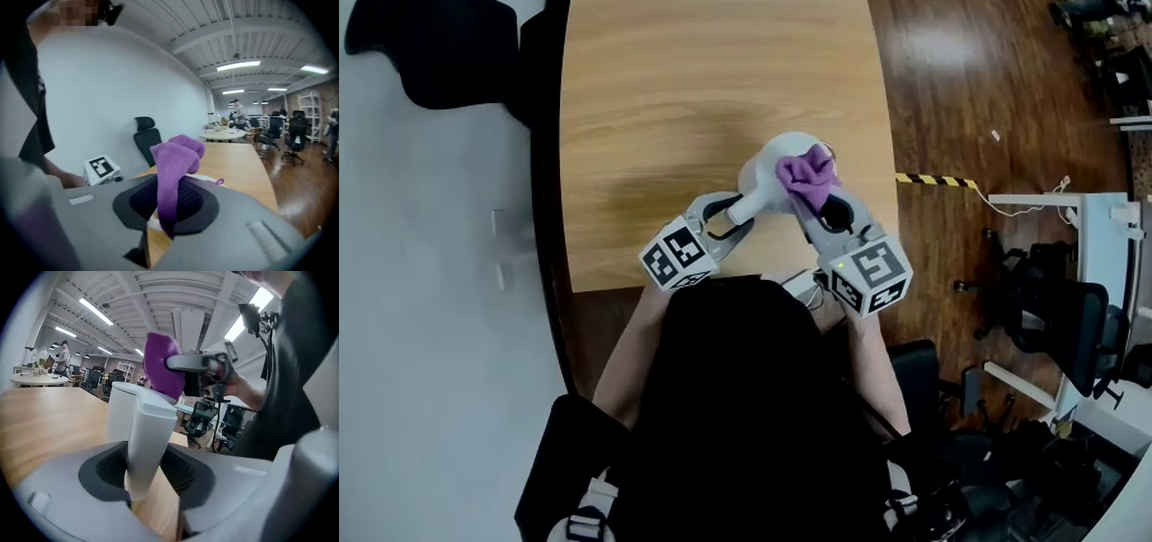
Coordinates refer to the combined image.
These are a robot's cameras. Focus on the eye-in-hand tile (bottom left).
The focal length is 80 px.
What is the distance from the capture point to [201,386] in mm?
160

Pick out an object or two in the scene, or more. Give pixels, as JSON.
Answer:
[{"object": "bunched purple cloth", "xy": [158, 368]}, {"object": "kettle", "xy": [121, 411]}]
